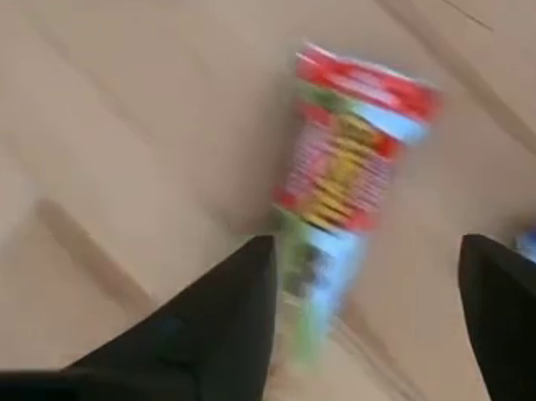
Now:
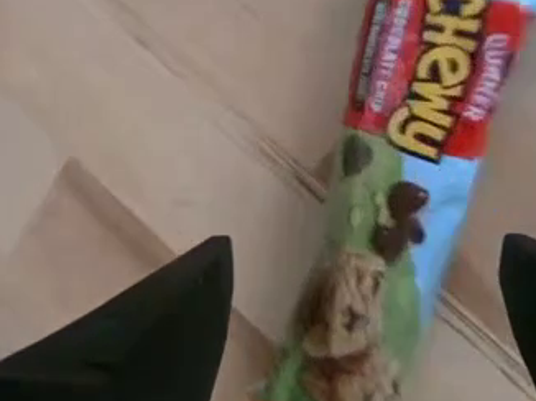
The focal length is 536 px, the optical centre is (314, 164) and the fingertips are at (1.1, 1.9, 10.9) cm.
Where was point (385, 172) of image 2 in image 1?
[299, 238]
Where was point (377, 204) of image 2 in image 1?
[293, 259]
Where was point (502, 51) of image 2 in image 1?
[382, 167]
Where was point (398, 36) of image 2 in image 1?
[312, 147]
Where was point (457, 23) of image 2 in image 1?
[353, 144]
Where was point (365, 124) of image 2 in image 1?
[287, 205]
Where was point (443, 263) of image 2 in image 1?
[337, 301]
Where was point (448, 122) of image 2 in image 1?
[345, 210]
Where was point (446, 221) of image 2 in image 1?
[341, 274]
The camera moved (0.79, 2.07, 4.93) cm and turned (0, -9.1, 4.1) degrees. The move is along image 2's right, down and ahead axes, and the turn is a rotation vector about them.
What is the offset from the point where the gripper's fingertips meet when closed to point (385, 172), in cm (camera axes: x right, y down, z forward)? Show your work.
In image 1: (299, 238)
Lens distortion: small
With the camera's turn undone = (299, 238) rotated by (0, 9.1, -4.1) degrees = (390, 236)
Parallax in y = 236 - 172 = 64 px
Pixels from centre = 236 - 164 = 72 px
Depth = (focal length * move down - pixels from centre * move ahead) / parallax = (536 * 2.07 - 72 * 4.93) / 64 = (1109.52 - 354.96) / 64 = 754.56 / 64 = 11.8 cm
Right of the camera = (x - centre x) * depth / focal length = (385 - 314) * 11.8 / 536 = 1.6 cm
Down from the camera = (y - centre y) * depth / focal length = (172 - 164) * 11.8 / 536 = 0.2 cm
Offset = (right, down, depth) - fingertips = (1.6, 0.2, 11.8) - (1.1, 1.9, 10.9) = (0.5, -1.7, 0.9) cm
If I closed now, would that point be between the fingertips? maybe
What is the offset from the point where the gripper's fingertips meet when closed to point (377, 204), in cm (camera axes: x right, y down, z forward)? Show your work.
In image 1: (293, 259)
Lens distortion: small
With the camera's turn undone = (293, 259) rotated by (0, 9.1, -4.1) degrees = (385, 258)
Parallax in y = 258 - 204 = 54 px
Pixels from centre = 258 - 164 = 94 px
Depth = (focal length * move down - pixels from centre * move ahead) / parallax = (536 * 2.07 - 94 * 4.93) / 54 = (1109.52 - 463.42) / 54 = 646.1 / 54 = 12.0 cm
Right of the camera = (x - centre x) * depth / focal length = (377 - 314) * 12.0 / 536 = 1.4 cm
Down from the camera = (y - centre y) * depth / focal length = (204 - 164) * 12.0 / 536 = 0.9 cm
Offset = (right, down, depth) - fingertips = (1.4, 0.9, 12.0) - (1.1, 1.9, 10.9) = (0.3, -1.0, 1.1) cm
If I closed now, would that point be between the fingertips? maybe
